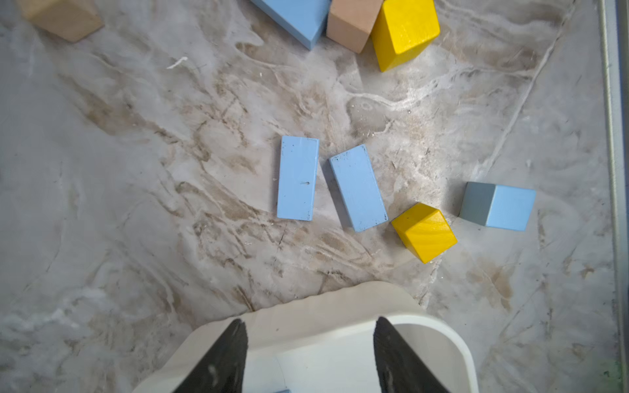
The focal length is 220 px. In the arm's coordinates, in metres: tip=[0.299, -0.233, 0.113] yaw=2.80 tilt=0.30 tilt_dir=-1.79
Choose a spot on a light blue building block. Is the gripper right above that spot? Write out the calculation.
Light blue building block: pixel (496, 206)
Spot straight below the gripper: (315, 241)
Error right in the image ≈ 0.132 m
Error up in the image ≈ 0.035 m
Image right, in the arm's axes = (cos(yaw), sin(yaw)) = (cos(2.80), sin(2.80)) = (-0.942, 0.335)
Image up, in the arm's axes = (-sin(yaw), cos(yaw)) = (-0.335, -0.942)
Move = error right * image right + error up * image up = 0.132 * (-0.942, 0.335) + 0.035 * (-0.335, -0.942) = (-0.136, 0.011) m
Goal = tip + move = (0.299, -0.233) + (-0.136, 0.011) = (0.163, -0.222) m
Distance to move = sqrt((-0.136)^2 + 0.011^2) = 0.136 m
Lined up (within 0.02 m)? 0.136 >= 0.02, so no
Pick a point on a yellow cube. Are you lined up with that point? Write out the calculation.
Yellow cube: pixel (422, 228)
Spot straight below the gripper: (315, 241)
Error right in the image ≈ 0.080 m
Error up in the image ≈ 0.020 m
Image right, in the arm's axes = (cos(yaw), sin(yaw)) = (cos(2.80), sin(2.80)) = (-0.942, 0.335)
Image up, in the arm's axes = (-sin(yaw), cos(yaw)) = (-0.335, -0.942)
Move = error right * image right + error up * image up = 0.080 * (-0.942, 0.335) + 0.020 * (-0.335, -0.942) = (-0.082, 0.008) m
Goal = tip + move = (0.299, -0.233) + (-0.082, 0.008) = (0.217, -0.225) m
Distance to move = sqrt((-0.082)^2 + 0.008^2) = 0.082 m
Lined up (within 0.02 m)? 0.082 >= 0.02, so no
